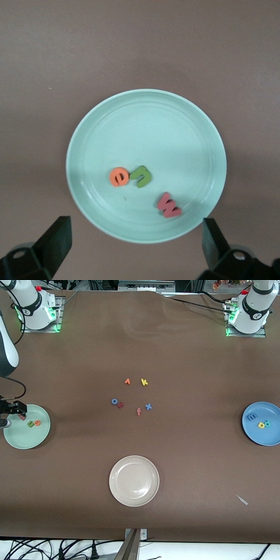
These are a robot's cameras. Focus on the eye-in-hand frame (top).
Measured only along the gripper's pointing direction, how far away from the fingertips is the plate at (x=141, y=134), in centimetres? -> 13.4 centimetres.
